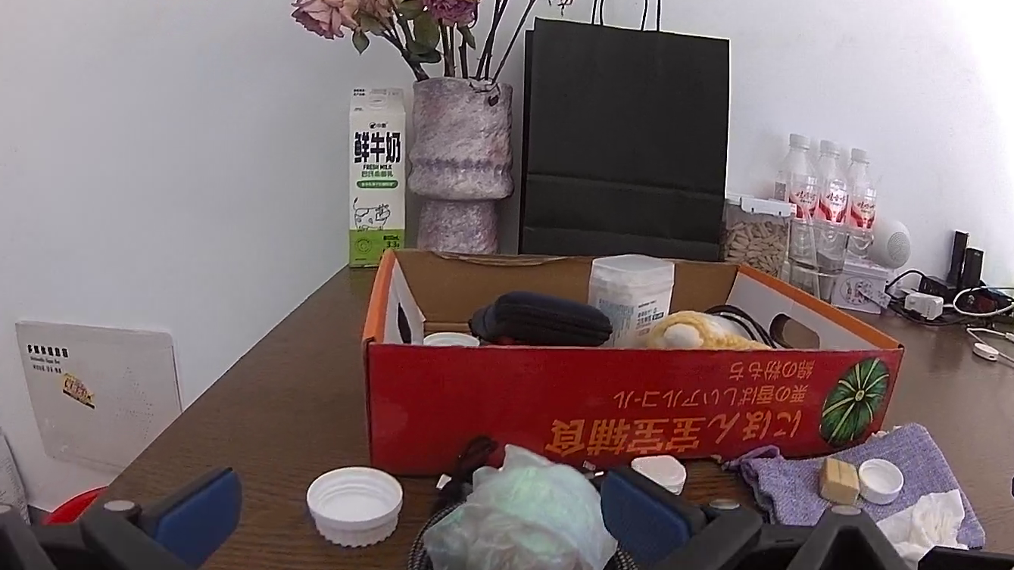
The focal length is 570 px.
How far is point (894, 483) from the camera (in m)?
0.224
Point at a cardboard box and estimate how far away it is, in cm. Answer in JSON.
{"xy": [606, 407], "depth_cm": 26.4}
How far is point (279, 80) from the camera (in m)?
0.774
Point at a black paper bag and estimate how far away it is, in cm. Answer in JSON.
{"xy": [626, 113], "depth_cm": 62.7}
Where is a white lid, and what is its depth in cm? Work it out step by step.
Location: (349, 496)
Opposite edges: (307, 501), (402, 495)
Apparent span = √((402 - 307)² + (501 - 495)²) = 95 px
Actual span ≈ 4.2 cm
Depth = focal length · actual span / apparent span = 570 · 4.2 / 95 = 25.2 cm
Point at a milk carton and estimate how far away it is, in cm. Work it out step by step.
Location: (379, 110)
Opposite edges: (350, 177), (404, 177)
Apparent span = 404 - 350 = 54 px
Actual span ≈ 7.0 cm
Depth = focal length · actual span / apparent span = 570 · 7.0 / 54 = 73.9 cm
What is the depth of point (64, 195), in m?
0.880
